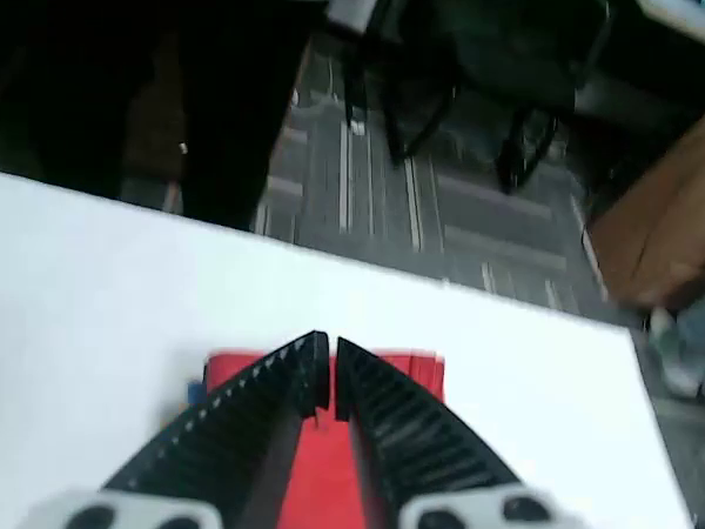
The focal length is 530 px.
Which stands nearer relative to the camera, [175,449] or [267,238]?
[175,449]

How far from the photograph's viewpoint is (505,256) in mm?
1763

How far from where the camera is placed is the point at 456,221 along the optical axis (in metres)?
1.788

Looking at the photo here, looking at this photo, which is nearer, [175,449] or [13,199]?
[175,449]

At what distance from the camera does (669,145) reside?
2.034m

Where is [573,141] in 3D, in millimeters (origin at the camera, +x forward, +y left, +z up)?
(2367, -988, 548)

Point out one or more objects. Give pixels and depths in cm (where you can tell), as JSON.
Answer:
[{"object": "red shirt", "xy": [324, 483], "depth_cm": 31.2}, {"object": "carpeted floor", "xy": [442, 225], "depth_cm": 175.1}, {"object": "blue shirt", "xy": [194, 393]}]

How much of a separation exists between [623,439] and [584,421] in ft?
0.140

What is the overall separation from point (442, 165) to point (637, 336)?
886 millimetres

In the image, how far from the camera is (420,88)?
82.91 inches

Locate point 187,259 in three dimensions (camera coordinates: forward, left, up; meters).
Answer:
(0.454, 0.141, 0.004)

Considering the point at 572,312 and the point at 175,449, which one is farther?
the point at 572,312

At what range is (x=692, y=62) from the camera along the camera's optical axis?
77.95 inches

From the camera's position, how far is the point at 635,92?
2138 millimetres

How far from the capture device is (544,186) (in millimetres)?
2094

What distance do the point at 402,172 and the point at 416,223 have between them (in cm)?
23.5

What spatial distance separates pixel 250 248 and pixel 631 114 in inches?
87.82

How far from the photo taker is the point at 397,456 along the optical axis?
9.1 centimetres
